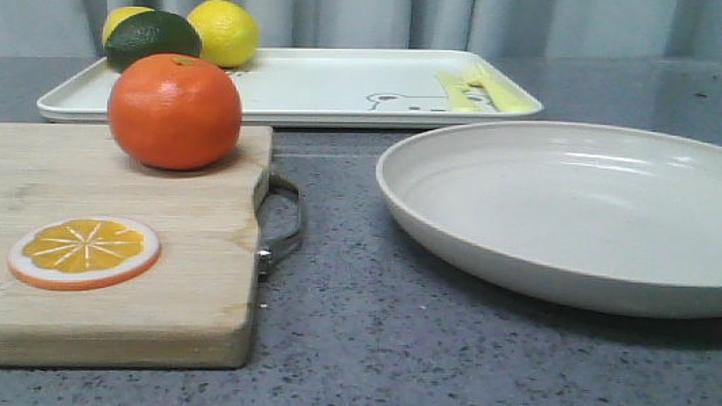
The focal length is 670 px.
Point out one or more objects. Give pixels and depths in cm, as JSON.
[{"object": "orange mandarin fruit", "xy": [170, 112], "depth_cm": 32.8}, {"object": "beige round plate", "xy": [656, 197], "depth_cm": 35.4}]
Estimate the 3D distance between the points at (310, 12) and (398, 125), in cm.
39.7
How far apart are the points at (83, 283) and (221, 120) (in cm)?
13.5
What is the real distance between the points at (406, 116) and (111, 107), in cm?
21.7
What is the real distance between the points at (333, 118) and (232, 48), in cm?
21.6
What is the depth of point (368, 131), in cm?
47.7
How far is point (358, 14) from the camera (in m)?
0.746
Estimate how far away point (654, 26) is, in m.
0.756
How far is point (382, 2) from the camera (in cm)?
73.3
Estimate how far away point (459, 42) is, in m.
0.753
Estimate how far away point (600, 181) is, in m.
0.375
